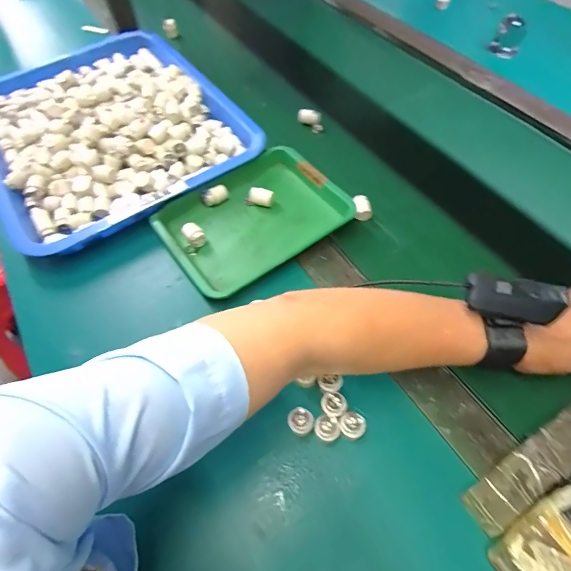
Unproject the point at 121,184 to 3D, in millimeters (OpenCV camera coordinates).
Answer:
(-219, -134, 507)

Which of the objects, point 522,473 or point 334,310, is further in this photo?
point 522,473

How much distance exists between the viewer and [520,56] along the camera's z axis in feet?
2.706

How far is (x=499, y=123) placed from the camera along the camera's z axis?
1.898 feet

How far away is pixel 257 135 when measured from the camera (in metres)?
0.520

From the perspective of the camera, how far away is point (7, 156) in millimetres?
555

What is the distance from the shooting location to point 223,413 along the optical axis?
0.231m

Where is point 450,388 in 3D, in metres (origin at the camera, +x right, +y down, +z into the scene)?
(0.160, 0.100, 0.369)

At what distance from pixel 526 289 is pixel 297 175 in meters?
0.331

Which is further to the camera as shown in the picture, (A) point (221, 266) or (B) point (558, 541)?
(A) point (221, 266)

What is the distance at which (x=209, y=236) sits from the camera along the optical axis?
48.1 cm

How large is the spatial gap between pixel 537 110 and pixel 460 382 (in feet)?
1.683

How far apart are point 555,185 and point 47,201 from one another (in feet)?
2.270

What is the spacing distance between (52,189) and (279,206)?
0.304 m

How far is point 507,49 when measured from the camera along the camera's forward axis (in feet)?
2.318

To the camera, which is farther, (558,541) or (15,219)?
(15,219)

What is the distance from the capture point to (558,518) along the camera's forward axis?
281 mm

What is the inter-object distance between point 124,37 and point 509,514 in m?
0.891

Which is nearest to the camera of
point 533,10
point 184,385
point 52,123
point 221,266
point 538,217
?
point 184,385

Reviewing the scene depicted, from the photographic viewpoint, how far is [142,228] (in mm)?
489

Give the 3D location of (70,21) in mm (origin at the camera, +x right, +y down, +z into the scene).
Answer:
(-590, -724, 1044)

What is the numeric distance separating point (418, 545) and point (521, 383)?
18.7 centimetres

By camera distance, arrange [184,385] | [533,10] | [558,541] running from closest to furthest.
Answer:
[184,385] → [558,541] → [533,10]
